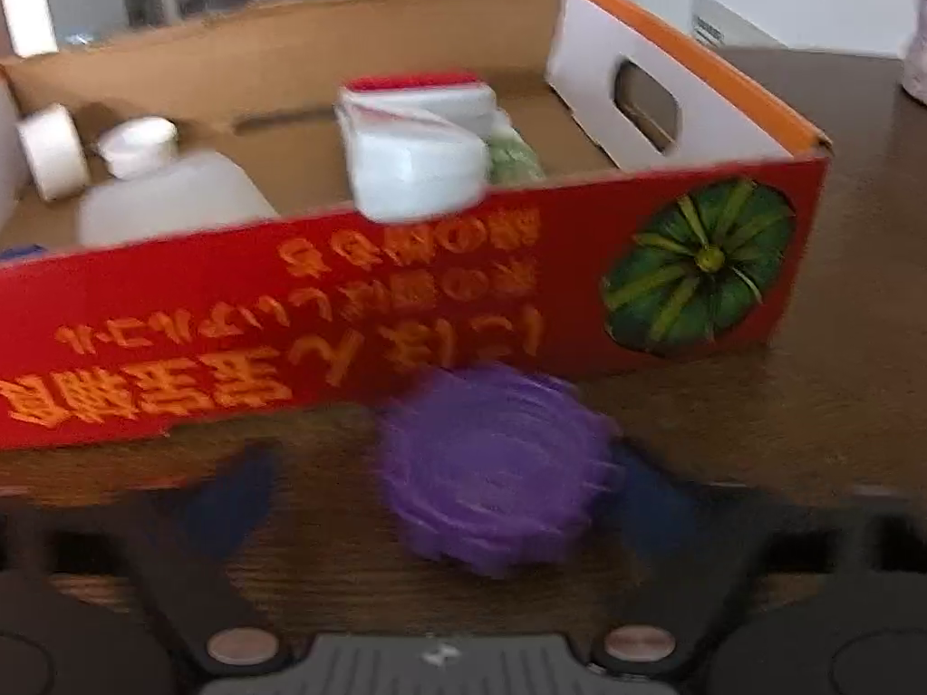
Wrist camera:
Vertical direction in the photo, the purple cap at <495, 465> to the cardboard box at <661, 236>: up.
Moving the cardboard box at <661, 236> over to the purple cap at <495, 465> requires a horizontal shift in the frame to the left.
